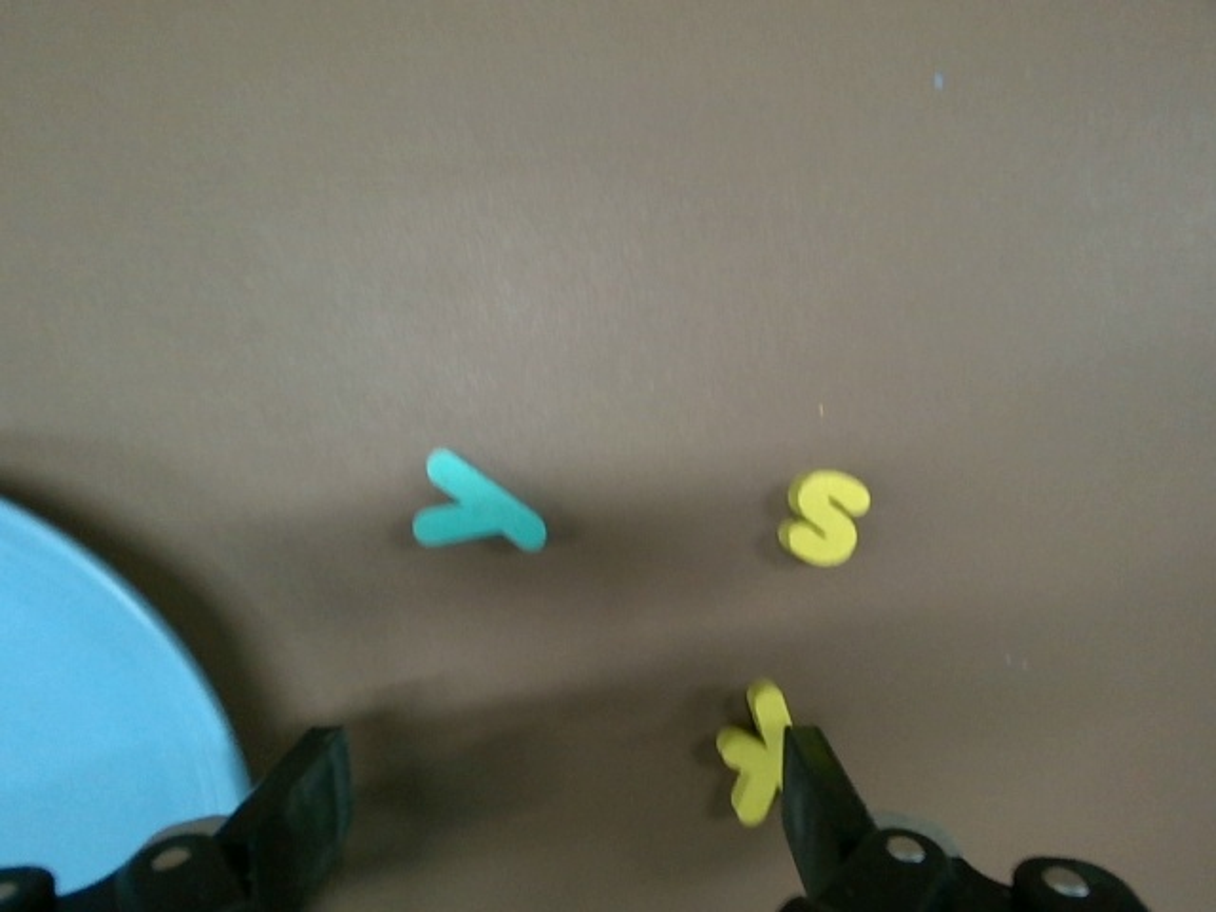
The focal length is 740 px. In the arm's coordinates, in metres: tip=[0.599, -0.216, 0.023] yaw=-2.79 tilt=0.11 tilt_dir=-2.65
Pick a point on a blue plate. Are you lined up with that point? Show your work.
Blue plate: at (120, 751)
Where the gripper would land: (561, 687)
Offset right in the picture: about -0.106 m
Offset up in the picture: about -0.006 m
Picture right, in the arm's axes = (cos(yaw), sin(yaw)) = (cos(-2.79), sin(-2.79)) = (-0.939, -0.344)
Picture up, in the arm's axes = (-sin(yaw), cos(yaw)) = (0.344, -0.939)
Move = offset right * picture right + offset up * picture up = -0.106 * (-0.939, -0.344) + (-0.006) * (0.344, -0.939) = (0.097, 0.042) m
New position = tip + move = (0.599, -0.216) + (0.097, 0.042) = (0.696, -0.174) m
Length of the move = sqrt(0.097^2 + 0.042^2) = 0.106 m
Lined up (within 0.02 m)? 0.106 >= 0.02, so no
